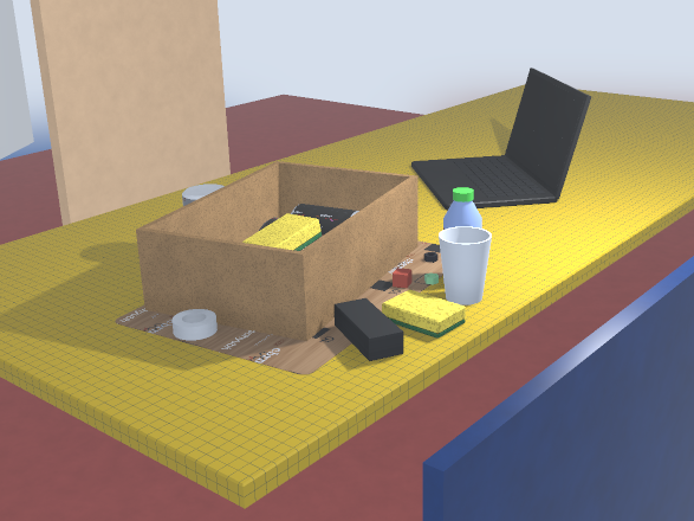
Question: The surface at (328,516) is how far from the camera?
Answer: 236 centimetres

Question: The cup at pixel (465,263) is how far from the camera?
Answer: 126 centimetres

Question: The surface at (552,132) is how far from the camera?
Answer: 177 centimetres

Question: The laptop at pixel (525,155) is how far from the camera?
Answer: 188 centimetres

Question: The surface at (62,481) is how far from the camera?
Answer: 254 centimetres

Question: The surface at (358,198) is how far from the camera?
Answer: 152 centimetres

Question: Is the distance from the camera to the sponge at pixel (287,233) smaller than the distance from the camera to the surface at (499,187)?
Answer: yes

